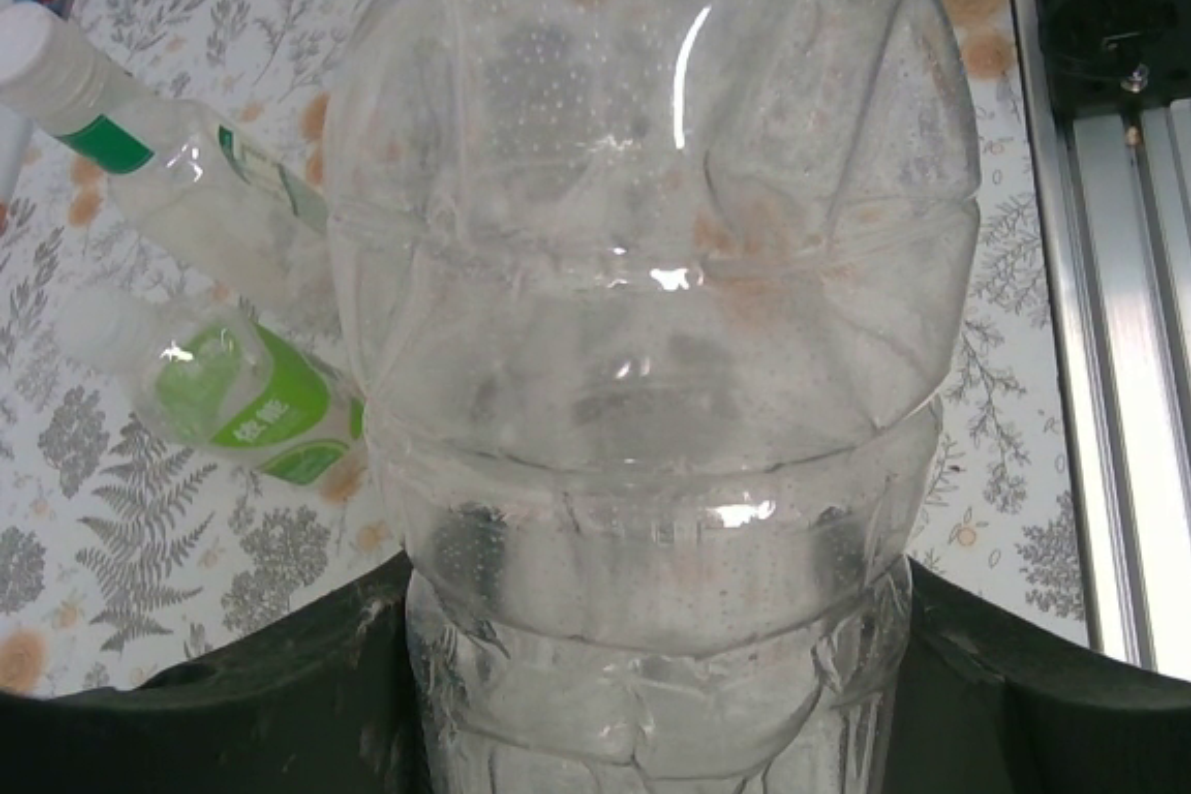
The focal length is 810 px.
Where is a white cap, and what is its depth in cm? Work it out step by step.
Position in the image: (108, 327)
Endpoints: (94, 367), (124, 292)
Apparent span = √((124 − 94)² + (367 − 292)²) = 81 px
True span ≈ 3.2 cm
Depth = focal length × true span ÷ apparent span = 810 × 3.2 ÷ 81 = 32.0 cm
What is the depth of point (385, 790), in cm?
9.2
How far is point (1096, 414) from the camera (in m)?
0.35
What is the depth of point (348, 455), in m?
0.43
